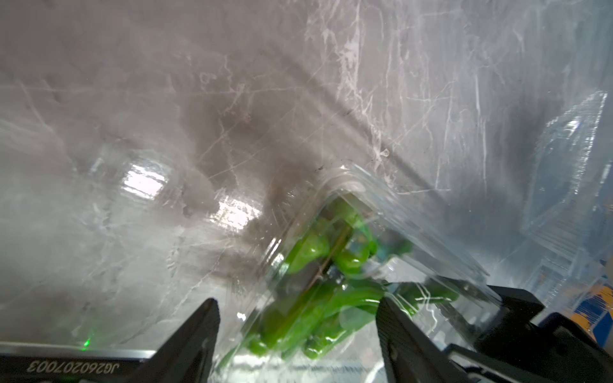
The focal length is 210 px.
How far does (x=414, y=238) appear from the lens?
0.673ft

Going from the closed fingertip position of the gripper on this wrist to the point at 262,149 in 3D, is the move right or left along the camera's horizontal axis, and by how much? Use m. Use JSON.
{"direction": "left", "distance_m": 0.023}

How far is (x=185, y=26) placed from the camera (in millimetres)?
99

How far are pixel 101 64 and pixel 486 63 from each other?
244 millimetres

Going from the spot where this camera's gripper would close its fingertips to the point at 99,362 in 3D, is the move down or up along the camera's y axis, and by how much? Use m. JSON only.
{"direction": "down", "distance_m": 0.057}

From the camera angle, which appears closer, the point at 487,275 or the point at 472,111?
the point at 472,111

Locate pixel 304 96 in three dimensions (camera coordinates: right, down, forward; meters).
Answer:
(0.003, -0.051, 0.128)

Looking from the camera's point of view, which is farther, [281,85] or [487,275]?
[487,275]

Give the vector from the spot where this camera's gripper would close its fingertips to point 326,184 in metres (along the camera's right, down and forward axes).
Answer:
(0.019, -0.053, 0.058)

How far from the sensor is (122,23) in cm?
9.2

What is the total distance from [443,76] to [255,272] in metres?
0.192

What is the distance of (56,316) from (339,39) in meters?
0.221

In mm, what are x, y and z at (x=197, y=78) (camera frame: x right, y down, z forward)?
(-51, -52, 108)

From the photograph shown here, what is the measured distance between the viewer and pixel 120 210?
116 millimetres

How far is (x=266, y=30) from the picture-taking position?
0.363 ft

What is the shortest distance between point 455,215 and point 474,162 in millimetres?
51

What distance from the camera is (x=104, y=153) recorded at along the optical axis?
0.106 m

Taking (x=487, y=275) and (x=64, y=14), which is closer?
(x=64, y=14)

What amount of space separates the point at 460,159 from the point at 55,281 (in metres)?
0.296

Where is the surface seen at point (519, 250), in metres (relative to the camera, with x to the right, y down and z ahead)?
(0.297, 0.078, 0.289)

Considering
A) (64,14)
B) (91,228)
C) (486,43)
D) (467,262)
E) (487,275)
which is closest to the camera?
(64,14)

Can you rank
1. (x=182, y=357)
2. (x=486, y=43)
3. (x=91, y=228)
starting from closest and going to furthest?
(x=182, y=357), (x=91, y=228), (x=486, y=43)

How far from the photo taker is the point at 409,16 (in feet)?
0.436

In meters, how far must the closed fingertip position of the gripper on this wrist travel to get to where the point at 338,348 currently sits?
0.174

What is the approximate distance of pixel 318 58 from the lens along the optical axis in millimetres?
123

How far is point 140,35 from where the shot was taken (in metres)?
0.095

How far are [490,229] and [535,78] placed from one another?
0.147 m
